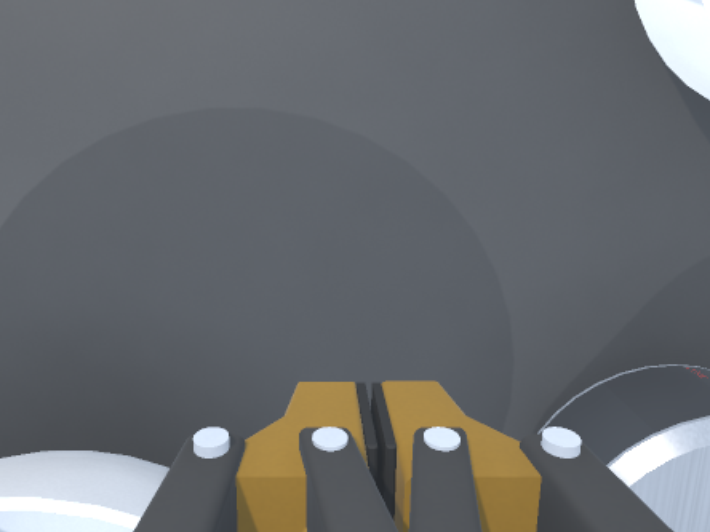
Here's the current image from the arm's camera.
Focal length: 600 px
How much distance separates the camera from the can at (x=709, y=467)?
The camera is 6.2 inches from the can at (x=709, y=467).

Tell me if pixel (x=103, y=320) is beyond 3 inches from the camera. True or false?
True

Can you measure pixel (x=555, y=178) to pixel (x=378, y=272)?
It comes to 2.1 inches.

How far off is pixel (x=494, y=40) from whoever took this picture?
The depth is 6.1 inches.

